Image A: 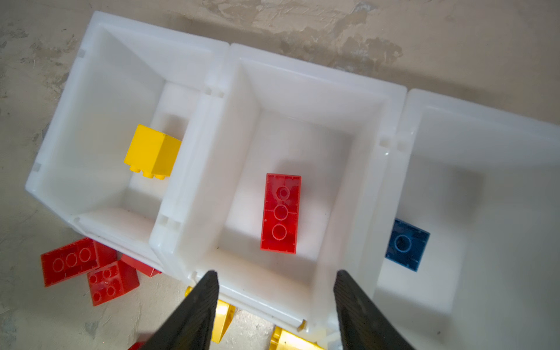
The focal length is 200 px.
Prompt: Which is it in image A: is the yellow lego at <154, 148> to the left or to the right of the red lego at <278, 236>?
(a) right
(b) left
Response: b

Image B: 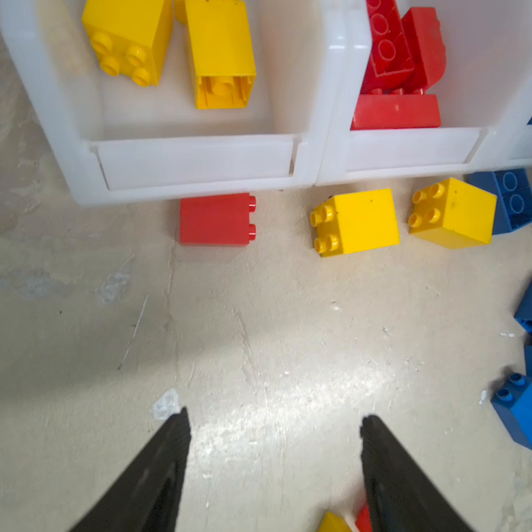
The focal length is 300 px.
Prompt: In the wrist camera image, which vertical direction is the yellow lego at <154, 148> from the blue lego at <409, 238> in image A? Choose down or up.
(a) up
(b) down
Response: a

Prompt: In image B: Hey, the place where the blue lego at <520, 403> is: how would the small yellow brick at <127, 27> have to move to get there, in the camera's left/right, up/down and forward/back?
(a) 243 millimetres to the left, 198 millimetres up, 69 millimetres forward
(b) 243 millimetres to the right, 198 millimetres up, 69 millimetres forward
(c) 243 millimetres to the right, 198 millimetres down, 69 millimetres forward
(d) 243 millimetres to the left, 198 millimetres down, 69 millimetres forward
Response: c

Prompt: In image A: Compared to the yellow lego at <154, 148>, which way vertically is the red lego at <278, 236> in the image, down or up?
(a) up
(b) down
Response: b

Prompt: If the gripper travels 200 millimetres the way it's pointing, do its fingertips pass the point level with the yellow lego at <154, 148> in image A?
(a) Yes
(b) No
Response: a

